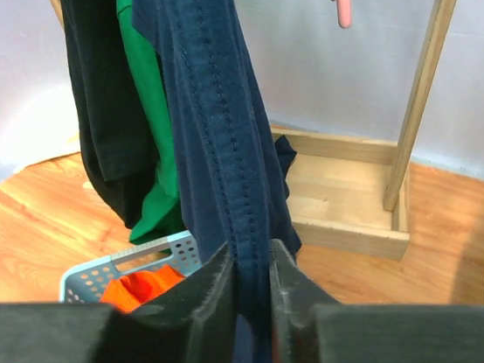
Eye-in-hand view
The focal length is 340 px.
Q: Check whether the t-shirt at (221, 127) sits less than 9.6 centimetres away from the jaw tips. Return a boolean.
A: True
